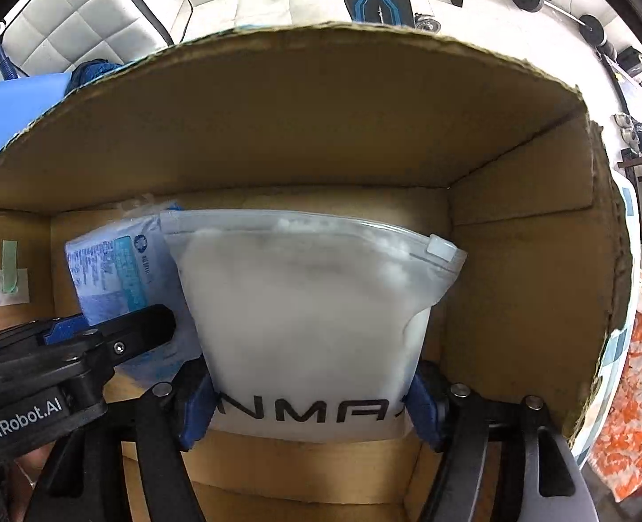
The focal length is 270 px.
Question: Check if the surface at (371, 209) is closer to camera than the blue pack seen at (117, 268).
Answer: no

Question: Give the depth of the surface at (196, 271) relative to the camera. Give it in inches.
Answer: I'd say 3.4 in.

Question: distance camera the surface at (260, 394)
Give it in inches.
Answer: About 3.2 in from the camera.

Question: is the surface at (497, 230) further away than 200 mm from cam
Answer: no

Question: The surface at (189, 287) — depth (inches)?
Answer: About 3.4 in from the camera.

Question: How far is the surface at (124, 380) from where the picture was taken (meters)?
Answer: Estimated at 0.156 m.

